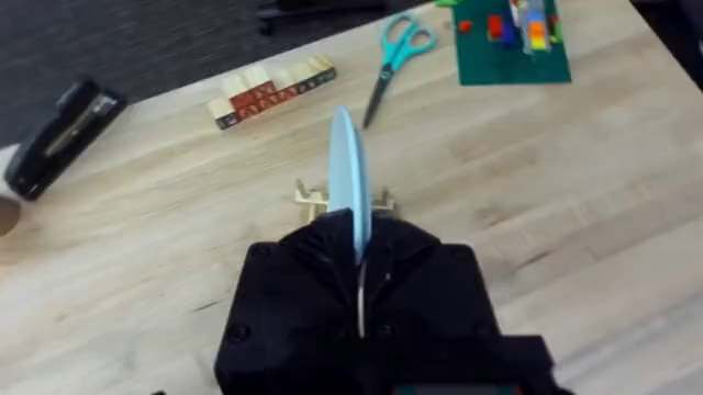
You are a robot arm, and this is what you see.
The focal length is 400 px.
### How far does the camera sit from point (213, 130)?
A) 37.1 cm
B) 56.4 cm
B) 56.4 cm

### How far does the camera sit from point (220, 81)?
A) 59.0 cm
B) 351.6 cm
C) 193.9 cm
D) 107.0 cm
A) 59.0 cm

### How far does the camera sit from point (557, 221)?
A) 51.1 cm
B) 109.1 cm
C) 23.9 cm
A) 51.1 cm

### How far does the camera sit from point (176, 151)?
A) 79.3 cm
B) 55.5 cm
B) 55.5 cm

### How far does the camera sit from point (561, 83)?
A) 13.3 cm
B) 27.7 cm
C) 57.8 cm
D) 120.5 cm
C) 57.8 cm

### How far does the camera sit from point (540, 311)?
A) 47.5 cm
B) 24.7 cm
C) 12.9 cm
A) 47.5 cm

